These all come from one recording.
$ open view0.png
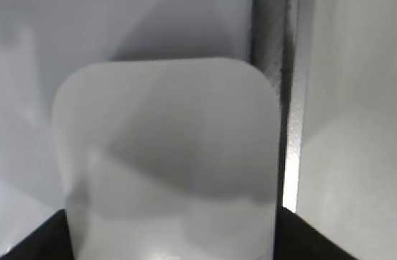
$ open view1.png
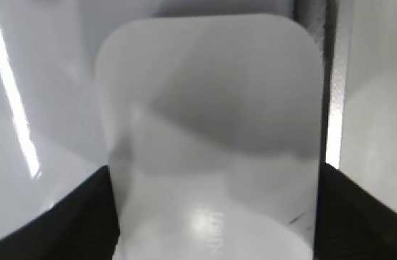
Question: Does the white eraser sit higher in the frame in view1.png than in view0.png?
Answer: yes

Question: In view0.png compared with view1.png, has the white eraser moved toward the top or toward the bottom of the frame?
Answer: toward the bottom

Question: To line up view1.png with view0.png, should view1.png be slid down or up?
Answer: down

